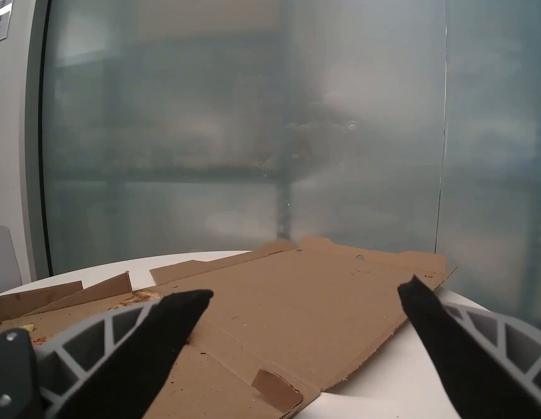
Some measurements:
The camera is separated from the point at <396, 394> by 29 cm.
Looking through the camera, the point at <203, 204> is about 97 cm away.
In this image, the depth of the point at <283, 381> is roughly 26 cm.
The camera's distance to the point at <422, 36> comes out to 74 cm.
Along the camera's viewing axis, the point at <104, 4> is 97 cm out.
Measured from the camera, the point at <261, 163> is 91 cm away.
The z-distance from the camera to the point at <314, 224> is 89 cm.
